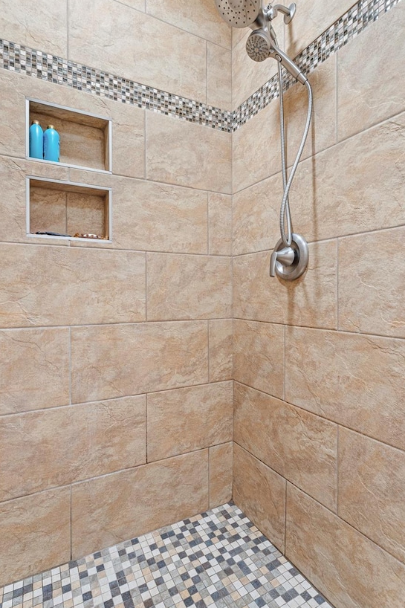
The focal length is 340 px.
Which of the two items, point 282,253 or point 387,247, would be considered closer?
point 387,247

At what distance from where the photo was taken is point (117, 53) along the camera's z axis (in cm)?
132

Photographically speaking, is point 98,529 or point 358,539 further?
point 98,529

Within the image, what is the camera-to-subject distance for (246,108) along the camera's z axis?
4.93ft

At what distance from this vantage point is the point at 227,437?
158 cm

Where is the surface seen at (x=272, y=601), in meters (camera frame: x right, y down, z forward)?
(0.23, 0.96, 1.09)

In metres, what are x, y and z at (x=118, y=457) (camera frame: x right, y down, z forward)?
(-0.33, 0.61, 1.34)

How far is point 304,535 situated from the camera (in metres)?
1.19

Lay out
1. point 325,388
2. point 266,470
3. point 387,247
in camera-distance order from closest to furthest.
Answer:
point 387,247 → point 325,388 → point 266,470

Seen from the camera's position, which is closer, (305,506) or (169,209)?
(305,506)

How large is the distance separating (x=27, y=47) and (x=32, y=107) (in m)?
0.18

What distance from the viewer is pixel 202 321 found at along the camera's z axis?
4.96ft

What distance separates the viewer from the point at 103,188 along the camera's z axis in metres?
1.28

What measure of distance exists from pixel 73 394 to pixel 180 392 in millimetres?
438

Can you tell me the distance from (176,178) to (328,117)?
62 cm

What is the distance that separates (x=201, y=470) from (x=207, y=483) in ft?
0.26

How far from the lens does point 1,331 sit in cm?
113

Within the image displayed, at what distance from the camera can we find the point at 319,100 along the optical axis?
44.2 inches

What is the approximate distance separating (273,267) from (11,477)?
114cm

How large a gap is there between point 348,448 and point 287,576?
22.1 inches

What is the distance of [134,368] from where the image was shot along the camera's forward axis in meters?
1.36

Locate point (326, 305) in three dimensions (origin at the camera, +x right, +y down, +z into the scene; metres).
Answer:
(0.40, 0.01, 1.11)

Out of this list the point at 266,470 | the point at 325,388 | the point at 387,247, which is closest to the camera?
the point at 387,247
